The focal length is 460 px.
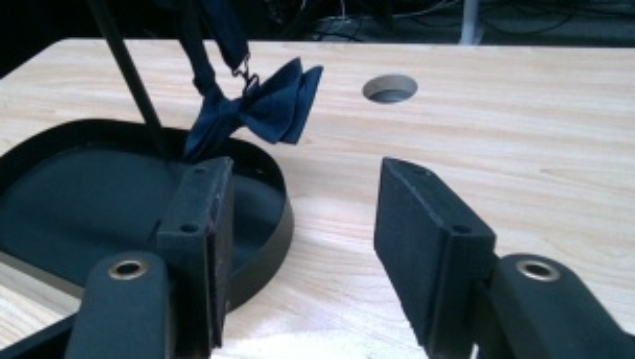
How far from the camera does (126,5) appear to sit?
1.461 m

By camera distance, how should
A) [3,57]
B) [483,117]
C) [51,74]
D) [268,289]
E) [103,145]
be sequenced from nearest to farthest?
[268,289]
[483,117]
[103,145]
[51,74]
[3,57]

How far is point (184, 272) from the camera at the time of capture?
0.238ft

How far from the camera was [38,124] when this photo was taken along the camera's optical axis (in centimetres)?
48.9

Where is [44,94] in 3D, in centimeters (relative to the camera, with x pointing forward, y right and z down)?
(54.2, -34.7, -10.8)

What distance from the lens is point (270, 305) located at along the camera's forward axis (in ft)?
0.906

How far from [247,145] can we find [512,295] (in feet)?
0.971

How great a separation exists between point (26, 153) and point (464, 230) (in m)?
0.451

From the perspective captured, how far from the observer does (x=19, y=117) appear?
0.507 m

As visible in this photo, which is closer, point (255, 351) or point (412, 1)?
point (255, 351)

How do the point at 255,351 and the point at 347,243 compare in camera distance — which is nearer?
the point at 255,351

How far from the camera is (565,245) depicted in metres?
0.283

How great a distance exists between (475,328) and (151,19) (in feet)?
5.473

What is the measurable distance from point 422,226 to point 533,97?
353 millimetres

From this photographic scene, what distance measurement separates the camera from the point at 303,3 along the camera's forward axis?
188.9 cm

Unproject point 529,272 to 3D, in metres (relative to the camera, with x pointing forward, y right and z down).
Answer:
(0.072, 0.032, 0.014)

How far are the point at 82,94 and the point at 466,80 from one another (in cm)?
43.1

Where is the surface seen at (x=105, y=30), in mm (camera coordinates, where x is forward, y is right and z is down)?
(302, -148, -105)

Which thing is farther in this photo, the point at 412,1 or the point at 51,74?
the point at 412,1

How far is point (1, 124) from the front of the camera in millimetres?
503

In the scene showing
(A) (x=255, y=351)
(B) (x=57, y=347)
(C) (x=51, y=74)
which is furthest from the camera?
(C) (x=51, y=74)

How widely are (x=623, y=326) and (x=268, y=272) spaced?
18.8 cm

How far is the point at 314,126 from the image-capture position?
0.405 meters
